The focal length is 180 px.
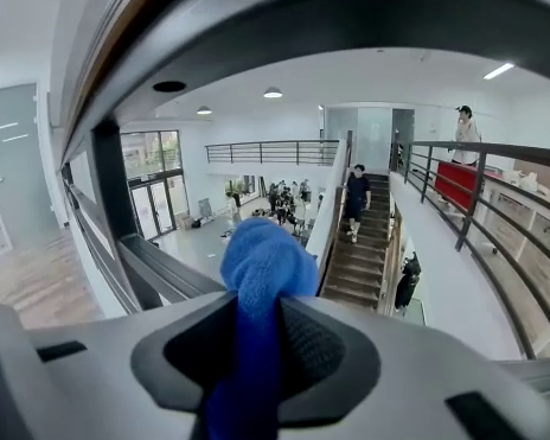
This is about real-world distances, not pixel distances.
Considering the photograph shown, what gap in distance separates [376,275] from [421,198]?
195.4 cm

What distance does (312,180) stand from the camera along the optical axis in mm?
6042

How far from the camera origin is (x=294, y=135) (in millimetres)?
6001

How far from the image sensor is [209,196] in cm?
850.8

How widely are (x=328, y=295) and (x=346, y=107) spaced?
659.5cm

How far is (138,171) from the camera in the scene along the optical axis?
17.928 feet

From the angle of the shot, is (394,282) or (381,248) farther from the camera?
(381,248)

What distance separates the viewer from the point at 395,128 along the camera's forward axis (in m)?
5.626

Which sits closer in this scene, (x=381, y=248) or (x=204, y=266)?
(x=381, y=248)

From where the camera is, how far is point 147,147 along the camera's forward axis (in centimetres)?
555.0

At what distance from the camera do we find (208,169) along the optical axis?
7.985 metres

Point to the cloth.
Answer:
(260, 262)

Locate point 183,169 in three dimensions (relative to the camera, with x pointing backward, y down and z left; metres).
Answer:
(-6.987, -2.204, 4.012)

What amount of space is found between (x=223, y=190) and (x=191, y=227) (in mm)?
2773

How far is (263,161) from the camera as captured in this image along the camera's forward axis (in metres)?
6.659

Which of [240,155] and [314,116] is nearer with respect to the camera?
[314,116]

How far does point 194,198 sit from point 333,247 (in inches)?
255.30

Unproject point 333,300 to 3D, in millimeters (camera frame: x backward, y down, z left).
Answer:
(-3590, 1699, -1244)
